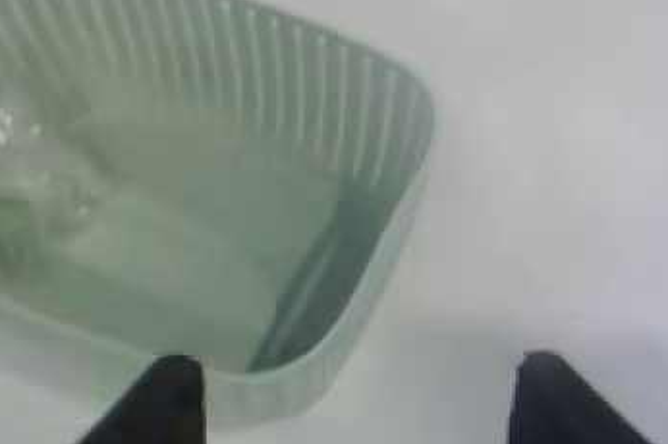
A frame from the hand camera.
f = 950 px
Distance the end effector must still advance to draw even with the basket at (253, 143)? Approx. 12.8 in.
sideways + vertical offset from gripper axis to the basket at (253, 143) Shift 1.8 in left and 3.1 in down.
